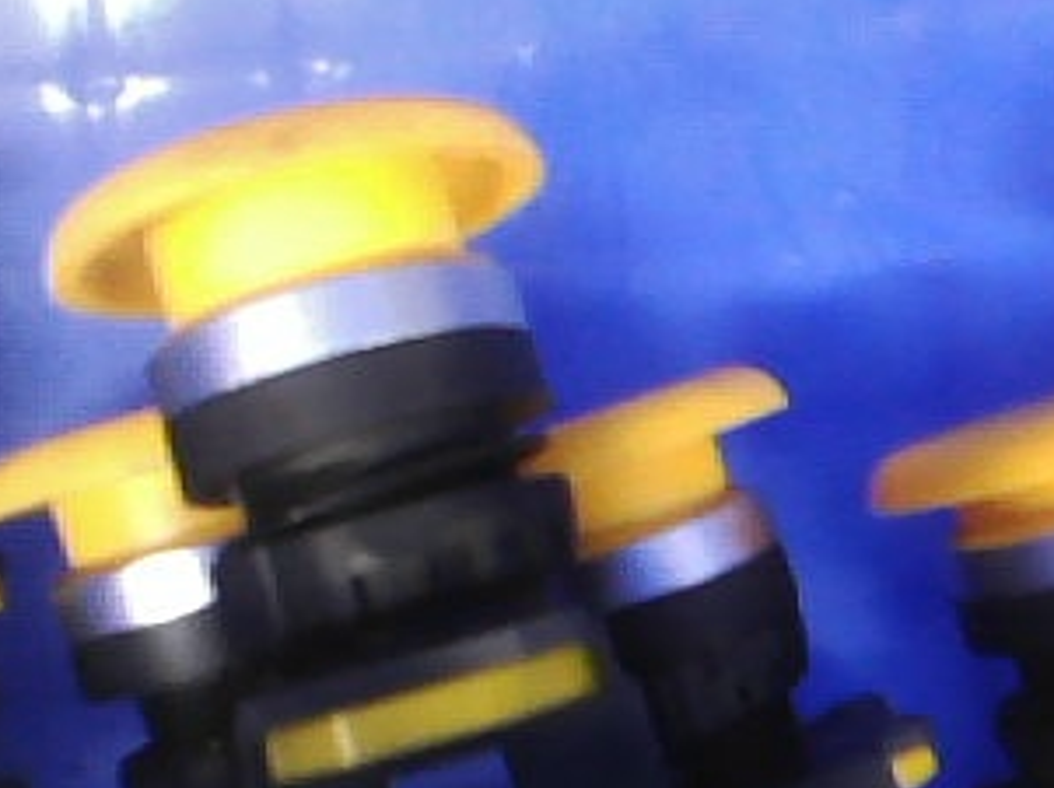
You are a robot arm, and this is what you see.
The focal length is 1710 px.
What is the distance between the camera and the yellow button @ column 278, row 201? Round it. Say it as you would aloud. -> five inches
